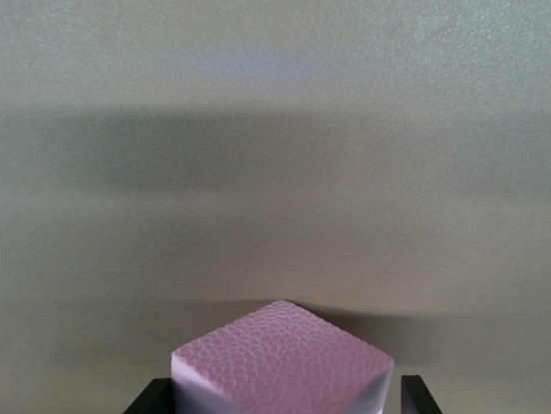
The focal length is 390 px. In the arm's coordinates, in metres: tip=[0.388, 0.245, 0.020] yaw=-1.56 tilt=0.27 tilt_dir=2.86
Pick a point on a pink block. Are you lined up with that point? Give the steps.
Pink block: pixel (279, 389)
Spot straight below the gripper: (295, 345)
Offset right in the picture ≈ 0.001 m
Offset up in the picture ≈ 0.022 m (as if seen from straight overhead; perspective puts the point's pixel below the landing spot)
Picture right, in the arm's axes = (cos(yaw), sin(yaw)) = (cos(-1.56), sin(-1.56)) = (0.011, -1.000)
Picture up, in the arm's axes = (-sin(yaw), cos(yaw)) = (1.000, 0.011)
Move = offset right × picture right + offset up × picture up = 0.001 × (0.011, -1.000) + 0.022 × (1.000, 0.011) = (0.022, -0.001) m
New position = tip + move = (0.388, 0.245) + (0.022, -0.001) = (0.410, 0.244) m
Distance to move = √(0.022² + (-0.001)²) = 0.022 m
Lined up (within 0.02 m)? 0.022 ≥ 0.02, so no
